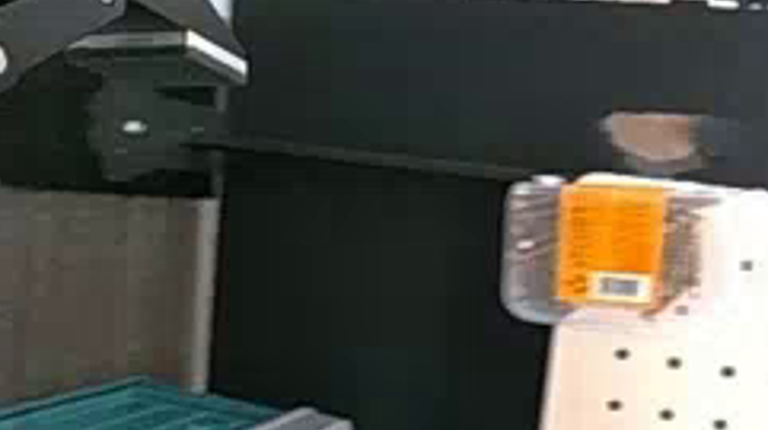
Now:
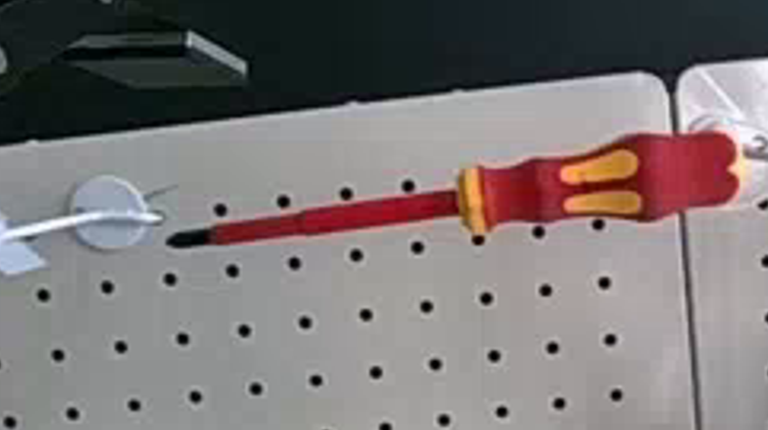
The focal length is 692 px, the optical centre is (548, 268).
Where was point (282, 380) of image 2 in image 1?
out of view
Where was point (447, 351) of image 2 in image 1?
out of view
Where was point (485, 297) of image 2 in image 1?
out of view
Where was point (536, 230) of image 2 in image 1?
out of view
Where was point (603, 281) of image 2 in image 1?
out of view
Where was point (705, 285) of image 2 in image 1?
out of view
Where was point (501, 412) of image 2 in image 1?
out of view
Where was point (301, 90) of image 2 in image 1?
out of view
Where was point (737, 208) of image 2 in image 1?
out of view
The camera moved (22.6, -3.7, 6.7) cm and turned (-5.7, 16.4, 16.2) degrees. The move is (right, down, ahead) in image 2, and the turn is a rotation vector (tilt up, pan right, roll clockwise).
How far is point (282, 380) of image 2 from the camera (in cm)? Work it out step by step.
In image 1: out of view, so can't triangulate
Depth by eye ~ 33.3 cm
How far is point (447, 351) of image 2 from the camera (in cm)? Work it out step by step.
In image 1: out of view, so can't triangulate
Depth by eye ~ 33.8 cm
